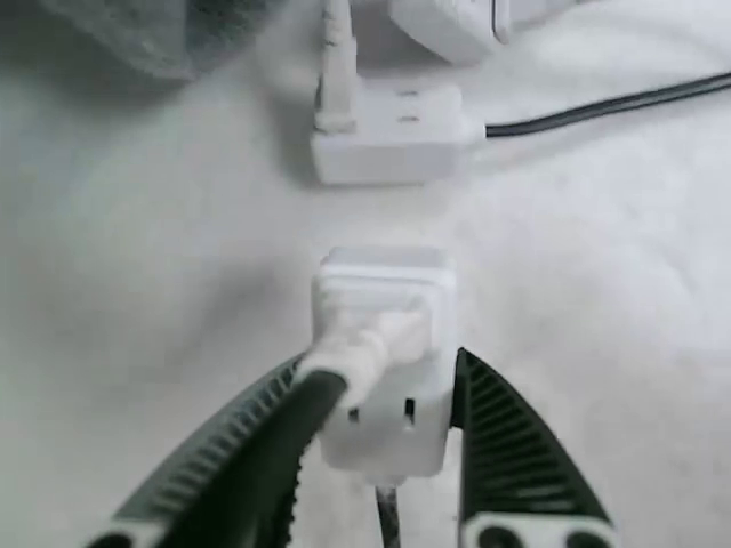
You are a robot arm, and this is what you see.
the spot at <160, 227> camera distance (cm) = 19
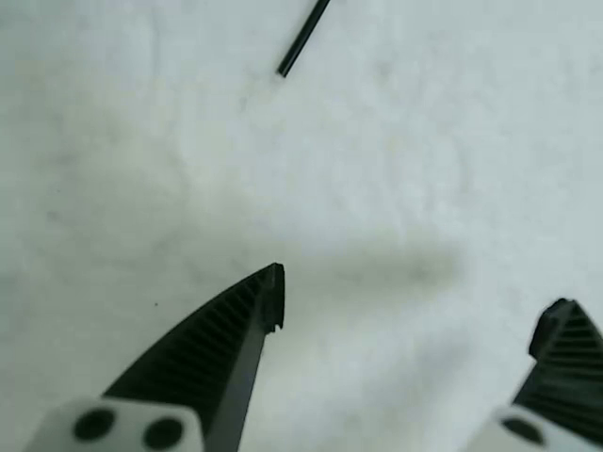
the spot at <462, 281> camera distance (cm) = 14
